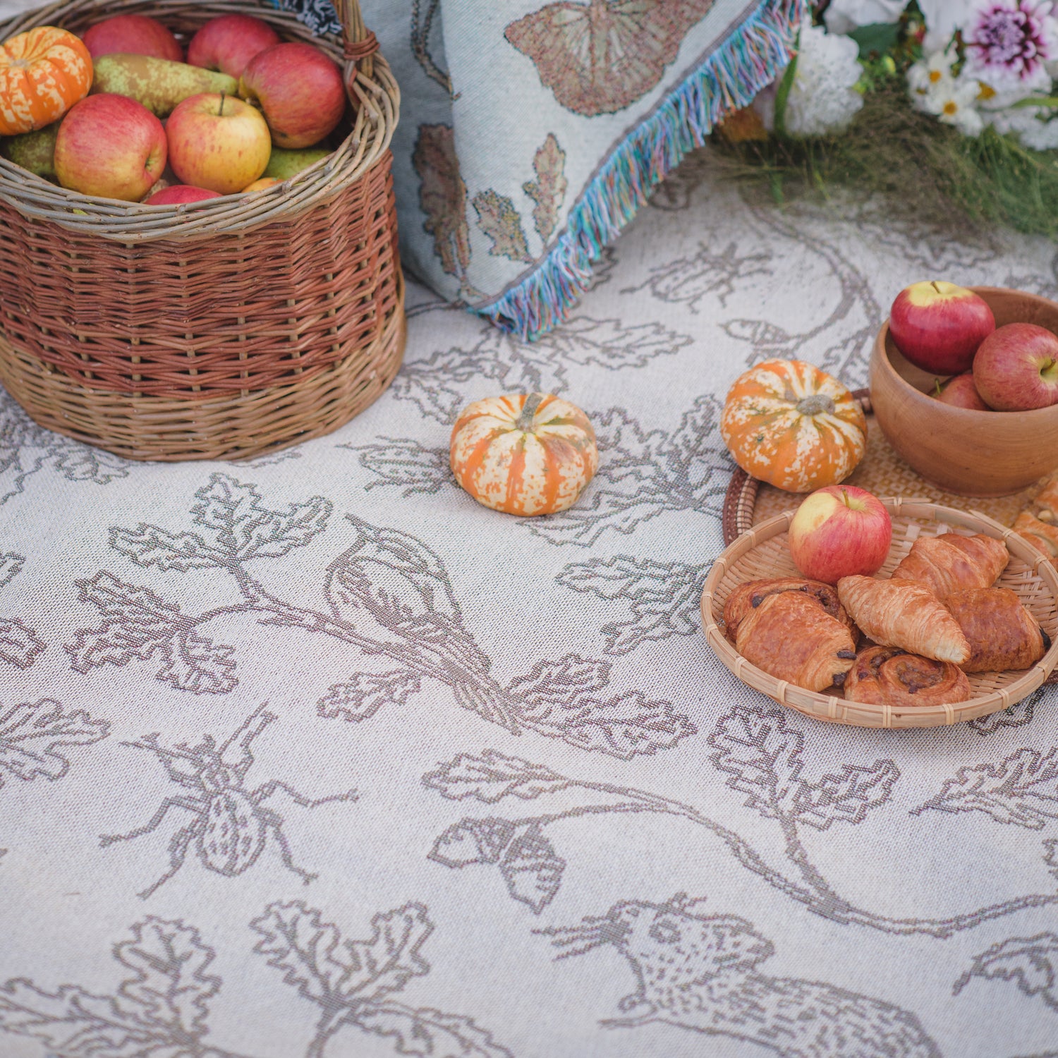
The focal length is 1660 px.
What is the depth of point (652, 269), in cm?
140.2
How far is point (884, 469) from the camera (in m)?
1.186
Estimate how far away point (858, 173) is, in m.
1.469
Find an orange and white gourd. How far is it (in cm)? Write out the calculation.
Location: (524, 453)
Endpoints: (452, 448), (598, 458)
Size in the image = sqrt((598 - 452)**2 + (458 - 448)**2) = 146 px
True size ~ 10.2 cm
Depth = focal length * true size / size in the image = 1660 * 10.2 / 146 = 116.0 cm
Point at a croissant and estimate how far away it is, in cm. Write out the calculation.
Location: (903, 617)
Endpoints: (838, 583), (969, 651)
Size in the image = sqrt((969 - 838)**2 + (651 - 583)**2) = 148 px
True size ~ 9.0 cm
Depth = focal length * true size / size in the image = 1660 * 9.0 / 148 = 100.9 cm
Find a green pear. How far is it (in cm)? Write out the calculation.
Location: (156, 80)
Endpoints: (95, 75), (236, 88)
Size in the image = sqrt((236 - 95)**2 + (88 - 75)**2) = 142 px
True size ~ 10.1 cm
Depth = focal length * true size / size in the image = 1660 * 10.1 / 142 = 118.1 cm
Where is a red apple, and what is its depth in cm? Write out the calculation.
Location: (110, 148)
Endpoints: (55, 139), (165, 156)
Size in the image = sqrt((165 - 55)**2 + (156 - 139)**2) = 111 px
True size ~ 7.5 cm
Depth = focal length * true size / size in the image = 1660 * 7.5 / 111 = 112.2 cm
